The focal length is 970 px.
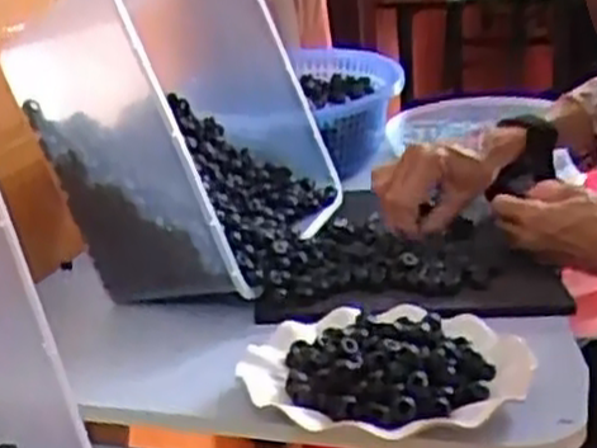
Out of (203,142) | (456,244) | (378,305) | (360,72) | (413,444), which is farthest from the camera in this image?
(360,72)

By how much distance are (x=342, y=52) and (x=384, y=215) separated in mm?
357

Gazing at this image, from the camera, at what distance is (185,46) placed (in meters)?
0.961

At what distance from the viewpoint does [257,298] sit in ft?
2.596

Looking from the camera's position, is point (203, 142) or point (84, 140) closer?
point (84, 140)

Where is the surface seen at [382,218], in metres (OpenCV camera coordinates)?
(0.082, -0.005, 0.975)

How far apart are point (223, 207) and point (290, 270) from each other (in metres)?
0.114

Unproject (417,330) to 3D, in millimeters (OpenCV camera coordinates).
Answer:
(81, 73, 681)

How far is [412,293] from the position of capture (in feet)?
2.641

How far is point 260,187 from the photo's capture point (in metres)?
1.002

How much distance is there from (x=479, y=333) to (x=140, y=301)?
0.304 meters

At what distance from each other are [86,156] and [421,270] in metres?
0.299

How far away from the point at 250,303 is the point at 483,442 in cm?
25.9

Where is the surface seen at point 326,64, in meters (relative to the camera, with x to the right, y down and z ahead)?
(0.035, -0.204, 1.254)

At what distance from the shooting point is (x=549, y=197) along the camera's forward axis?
84.7cm

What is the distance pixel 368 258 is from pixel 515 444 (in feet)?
0.939

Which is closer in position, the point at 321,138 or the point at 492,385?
the point at 492,385

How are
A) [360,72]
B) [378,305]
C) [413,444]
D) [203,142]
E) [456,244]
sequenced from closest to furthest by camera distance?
[413,444] < [378,305] < [456,244] < [203,142] < [360,72]

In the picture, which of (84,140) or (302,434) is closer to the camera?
(302,434)

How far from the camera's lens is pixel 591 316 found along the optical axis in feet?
7.210

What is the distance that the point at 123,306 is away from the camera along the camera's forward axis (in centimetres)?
84.9

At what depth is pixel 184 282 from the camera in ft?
2.670

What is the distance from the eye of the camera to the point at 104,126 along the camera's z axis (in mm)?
867
